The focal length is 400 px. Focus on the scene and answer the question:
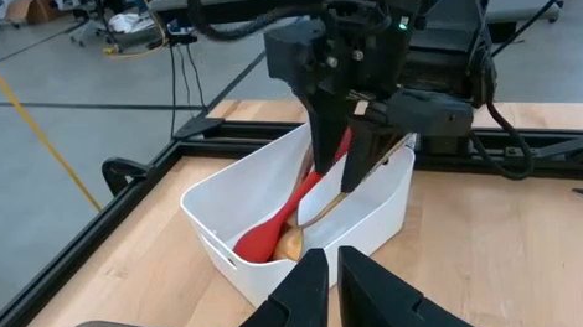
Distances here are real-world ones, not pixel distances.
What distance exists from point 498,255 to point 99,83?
3871 mm

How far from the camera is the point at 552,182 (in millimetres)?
428

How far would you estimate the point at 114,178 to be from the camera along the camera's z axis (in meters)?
0.551

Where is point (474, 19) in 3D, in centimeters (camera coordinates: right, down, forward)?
(17.5, -13.8, 39.4)

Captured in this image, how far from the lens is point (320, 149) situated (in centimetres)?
34.6

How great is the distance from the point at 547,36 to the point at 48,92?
4110 millimetres

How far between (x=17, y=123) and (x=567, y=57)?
3963mm

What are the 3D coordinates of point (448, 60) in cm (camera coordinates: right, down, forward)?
(15.3, -10.1, 39.9)

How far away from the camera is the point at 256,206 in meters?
0.427

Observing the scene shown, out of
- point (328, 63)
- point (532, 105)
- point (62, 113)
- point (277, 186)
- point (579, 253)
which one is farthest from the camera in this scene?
point (62, 113)

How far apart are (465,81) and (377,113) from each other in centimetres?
17.5

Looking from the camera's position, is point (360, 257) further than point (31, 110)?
No

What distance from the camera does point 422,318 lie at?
65 millimetres

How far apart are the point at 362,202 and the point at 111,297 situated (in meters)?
0.279

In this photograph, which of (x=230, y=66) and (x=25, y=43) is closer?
(x=230, y=66)

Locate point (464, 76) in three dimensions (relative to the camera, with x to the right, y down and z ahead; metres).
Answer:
(0.168, -0.085, 0.396)

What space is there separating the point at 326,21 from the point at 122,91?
344.5 centimetres

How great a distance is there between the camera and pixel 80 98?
3.384 meters

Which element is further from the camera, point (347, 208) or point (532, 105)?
point (532, 105)

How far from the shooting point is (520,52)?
9.151 ft

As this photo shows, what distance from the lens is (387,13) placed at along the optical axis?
0.863ft

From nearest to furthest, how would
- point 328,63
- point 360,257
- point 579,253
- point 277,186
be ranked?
1. point 360,257
2. point 328,63
3. point 579,253
4. point 277,186

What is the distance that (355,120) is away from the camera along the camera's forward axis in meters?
0.293
